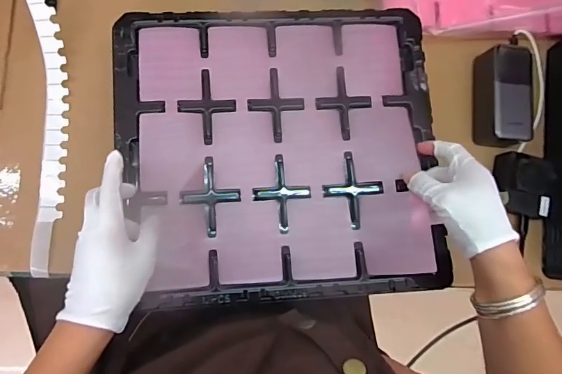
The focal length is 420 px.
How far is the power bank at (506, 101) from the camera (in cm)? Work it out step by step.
Edges: (503, 44), (502, 147)
True size ≈ 14.3 cm
Apparent size = √((503 − 502)² + (147 − 44)²) = 103 px
Distance = focal length × true size ÷ apparent size = 420 × 14.3 ÷ 103 = 58.3 cm
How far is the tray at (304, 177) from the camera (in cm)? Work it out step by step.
Edges: (113, 134), (433, 134)
True size ≈ 36.6 cm
Apparent size = 433 − 113 = 320 px
Distance = focal length × true size ÷ apparent size = 420 × 36.6 ÷ 320 = 48.0 cm
